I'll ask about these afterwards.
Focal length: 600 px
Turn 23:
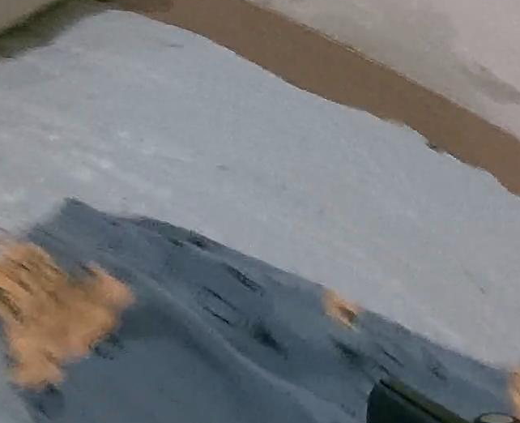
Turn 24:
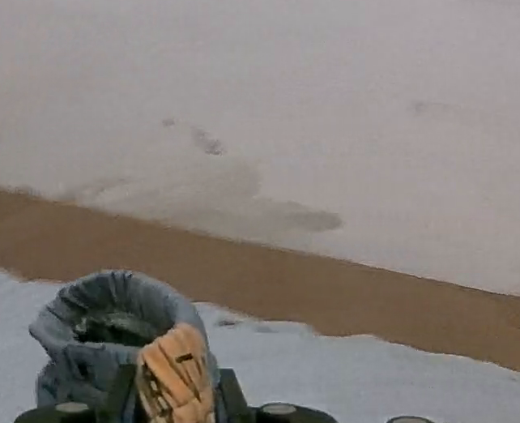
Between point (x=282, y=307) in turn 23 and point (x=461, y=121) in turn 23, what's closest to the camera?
point (x=282, y=307) in turn 23
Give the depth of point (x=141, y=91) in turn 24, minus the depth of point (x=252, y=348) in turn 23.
1249 mm
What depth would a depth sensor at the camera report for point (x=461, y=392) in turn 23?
265 mm
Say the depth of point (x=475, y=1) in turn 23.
1329 mm
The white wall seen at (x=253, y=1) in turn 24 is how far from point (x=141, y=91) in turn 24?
362 mm
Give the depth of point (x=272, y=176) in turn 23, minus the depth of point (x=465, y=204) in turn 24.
-1083 mm
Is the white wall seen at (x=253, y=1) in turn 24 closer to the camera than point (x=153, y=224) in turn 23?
no
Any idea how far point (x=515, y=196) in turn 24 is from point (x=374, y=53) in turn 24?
528 mm
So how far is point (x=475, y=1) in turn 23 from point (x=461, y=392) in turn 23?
1290 mm
